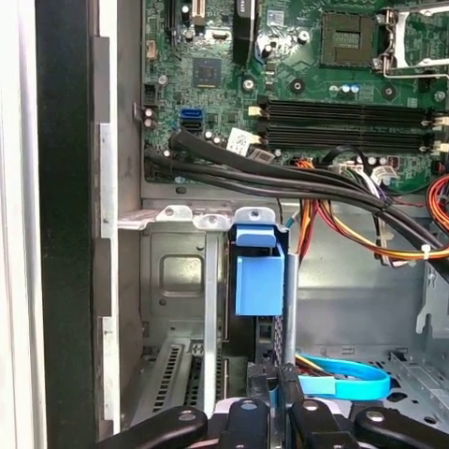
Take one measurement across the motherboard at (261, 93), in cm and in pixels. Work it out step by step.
True span ≈ 24.0 cm
Edge pixels: (143, 92), (445, 96)
Apparent span = √((445 - 143)² + (96 - 92)²) = 302 px
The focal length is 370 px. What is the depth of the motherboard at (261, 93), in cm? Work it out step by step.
Depth = focal length × true span / apparent span = 370 × 24.0 / 302 = 29.4 cm
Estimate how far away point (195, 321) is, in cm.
31.8
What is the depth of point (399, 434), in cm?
10.0
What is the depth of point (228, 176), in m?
0.226
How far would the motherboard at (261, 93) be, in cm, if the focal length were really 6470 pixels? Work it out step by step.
Depth = focal length × true span / apparent span = 6470 × 24.0 / 302 = 514.2 cm
